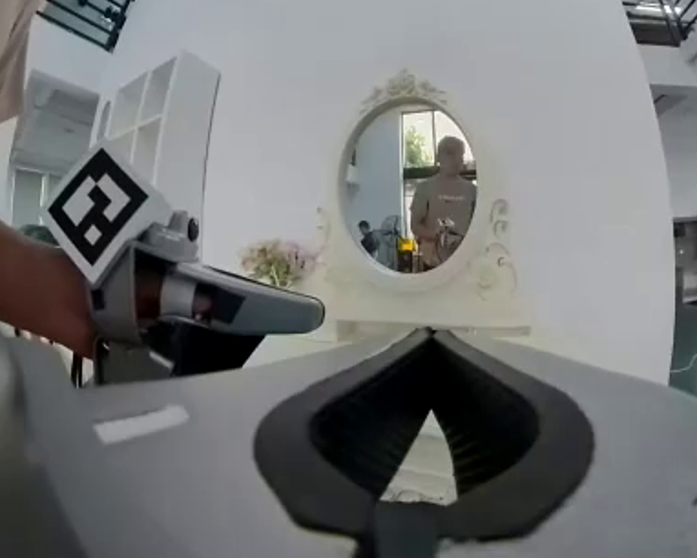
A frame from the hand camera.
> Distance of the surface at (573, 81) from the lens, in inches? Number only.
20.5
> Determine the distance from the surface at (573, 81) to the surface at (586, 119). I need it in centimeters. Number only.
14.4
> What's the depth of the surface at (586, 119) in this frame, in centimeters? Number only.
53.6
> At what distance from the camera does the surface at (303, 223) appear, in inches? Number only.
40.5
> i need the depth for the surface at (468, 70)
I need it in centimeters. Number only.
66.4
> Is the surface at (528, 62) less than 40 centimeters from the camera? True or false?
False.
